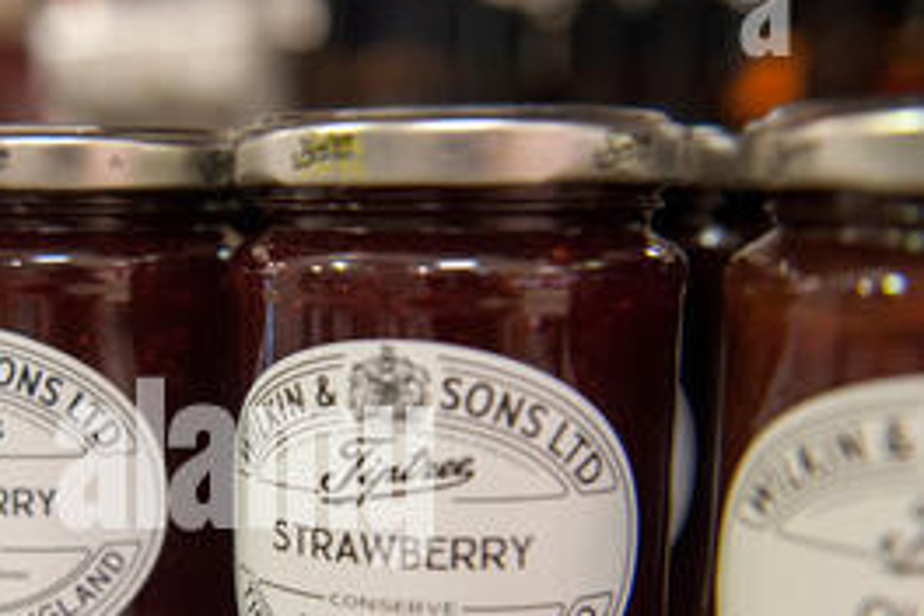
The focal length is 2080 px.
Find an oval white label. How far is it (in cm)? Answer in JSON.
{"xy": [428, 544], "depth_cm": 31.5}
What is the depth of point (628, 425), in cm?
32.4
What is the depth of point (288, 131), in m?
0.318
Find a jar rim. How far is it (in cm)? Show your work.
Location: (463, 148)
Opposite edges: (236, 152), (684, 145)
Span in the image = sqrt((684 - 236)^2 + (152 - 145)^2) = 448 px
Real span ≈ 6.6 cm
Distance = focal length * real span / span in the image = 2080 * 6.6 / 448 = 30.6 cm
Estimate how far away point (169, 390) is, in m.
0.359
